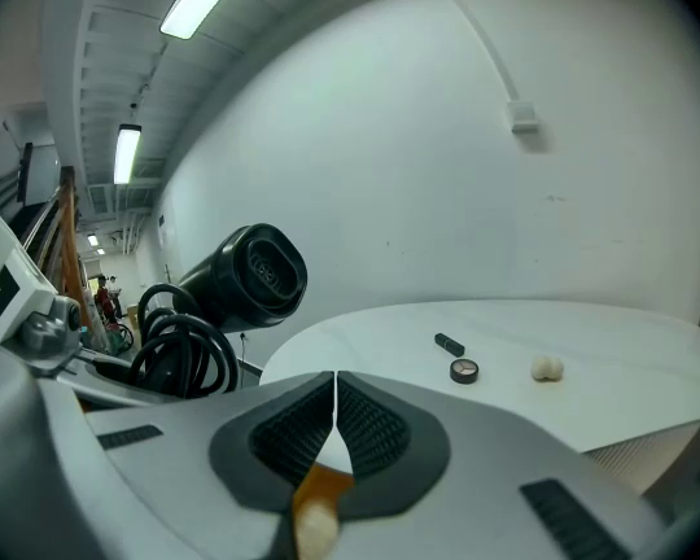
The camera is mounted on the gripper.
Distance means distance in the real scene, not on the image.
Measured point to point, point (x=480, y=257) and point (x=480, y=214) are 138 mm apart.
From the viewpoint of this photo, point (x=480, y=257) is 590 mm away.
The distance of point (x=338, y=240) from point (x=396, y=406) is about 787 mm.
